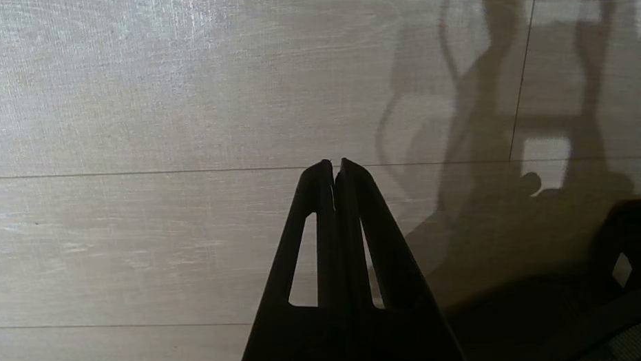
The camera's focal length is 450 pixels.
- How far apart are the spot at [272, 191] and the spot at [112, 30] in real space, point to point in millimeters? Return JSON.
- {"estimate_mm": 211}
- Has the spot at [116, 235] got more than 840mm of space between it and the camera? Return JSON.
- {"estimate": false}
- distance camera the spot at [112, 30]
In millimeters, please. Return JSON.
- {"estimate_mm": 397}
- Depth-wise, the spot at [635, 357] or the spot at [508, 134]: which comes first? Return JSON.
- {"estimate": "spot at [635, 357]"}
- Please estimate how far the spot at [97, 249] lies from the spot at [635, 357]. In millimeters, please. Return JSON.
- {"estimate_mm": 485}
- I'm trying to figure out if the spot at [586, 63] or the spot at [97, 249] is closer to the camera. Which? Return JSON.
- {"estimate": "spot at [586, 63]"}
